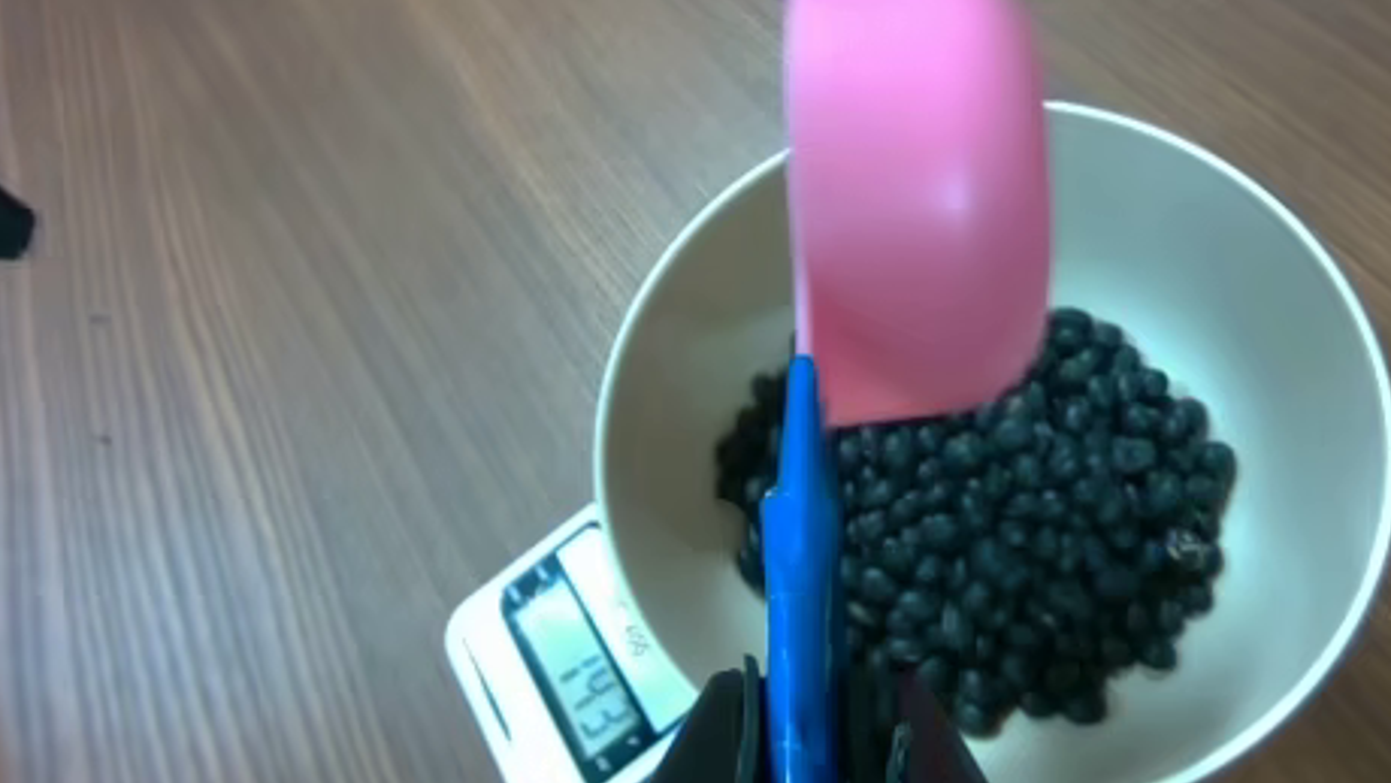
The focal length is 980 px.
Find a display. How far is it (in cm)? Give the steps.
Position in the image: (551, 624)
Edges: (535, 599), (612, 742)
Apparent span = sqrt((612 - 535)^2 + (742 - 599)^2) = 162 px
Real span: about 4.9 cm
Distance from the camera = focal length * real span / apparent span = 980 * 4.9 / 162 = 29.6 cm
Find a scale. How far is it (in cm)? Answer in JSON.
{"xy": [579, 693], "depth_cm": 28.0}
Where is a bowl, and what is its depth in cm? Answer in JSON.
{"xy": [1189, 261], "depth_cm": 23.9}
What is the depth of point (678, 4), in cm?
43.4
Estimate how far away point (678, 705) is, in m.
0.268
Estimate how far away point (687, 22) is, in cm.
42.8
